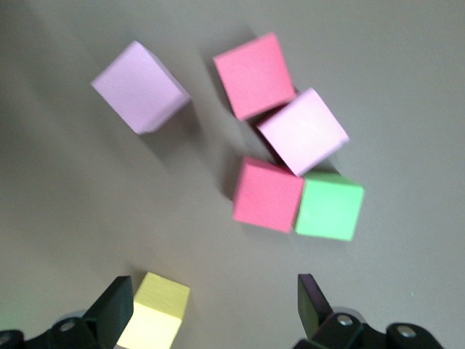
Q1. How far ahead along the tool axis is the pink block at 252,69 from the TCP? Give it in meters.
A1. 0.109 meters

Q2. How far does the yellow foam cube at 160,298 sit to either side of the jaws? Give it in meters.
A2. 0.075 meters left

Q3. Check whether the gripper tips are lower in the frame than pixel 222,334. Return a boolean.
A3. false

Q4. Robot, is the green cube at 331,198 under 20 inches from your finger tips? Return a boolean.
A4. true

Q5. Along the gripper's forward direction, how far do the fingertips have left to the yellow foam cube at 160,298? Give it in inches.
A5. 6.3 inches

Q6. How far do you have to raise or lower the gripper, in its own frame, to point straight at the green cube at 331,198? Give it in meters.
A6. 0.024 meters up

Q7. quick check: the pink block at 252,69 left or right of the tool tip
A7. right

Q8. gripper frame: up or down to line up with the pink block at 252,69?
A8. up

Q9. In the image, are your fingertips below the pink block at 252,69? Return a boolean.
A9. true

